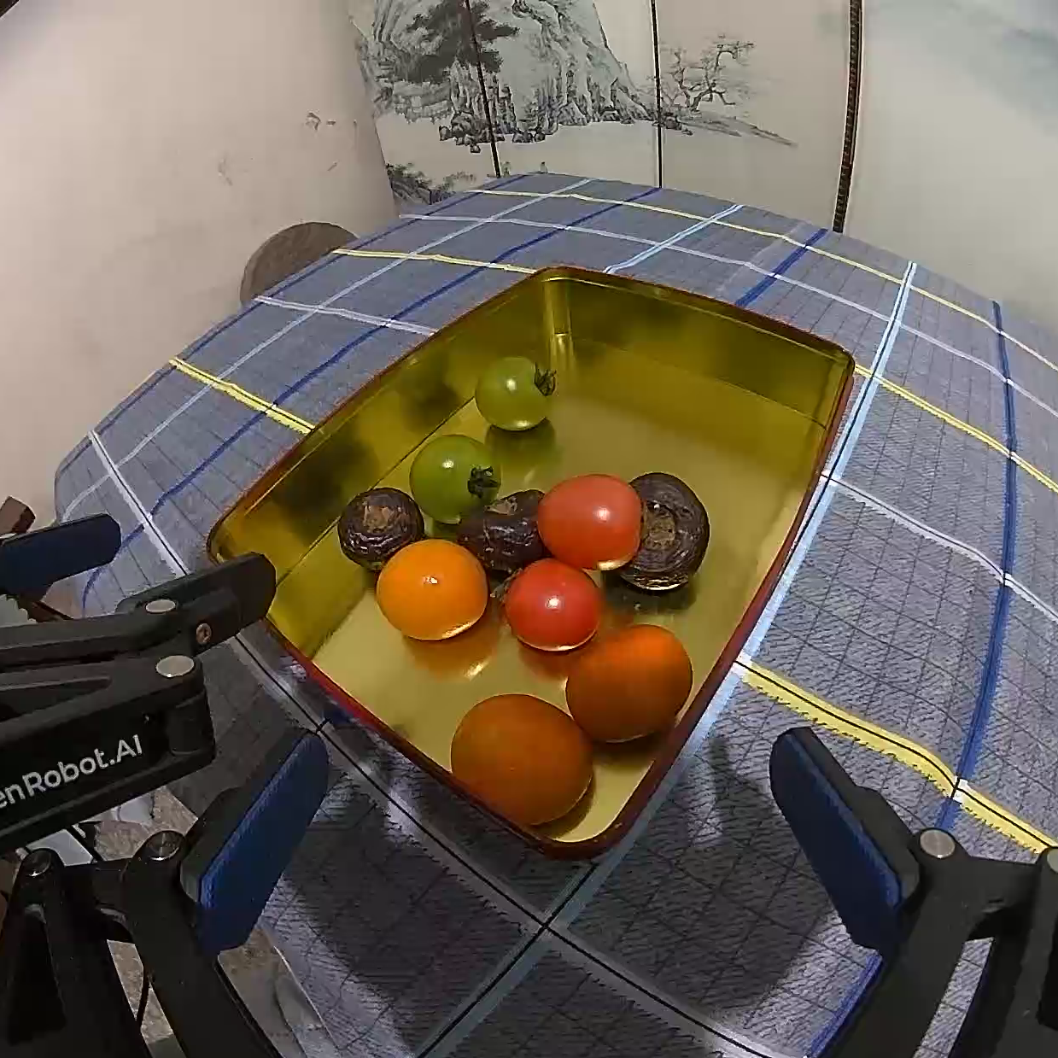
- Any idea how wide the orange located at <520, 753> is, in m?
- About 0.038m.
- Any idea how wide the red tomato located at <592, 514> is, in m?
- About 0.033m.
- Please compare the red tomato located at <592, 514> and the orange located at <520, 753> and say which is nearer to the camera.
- Closer: the orange
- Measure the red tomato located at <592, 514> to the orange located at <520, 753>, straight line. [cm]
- Close to 7.3cm.
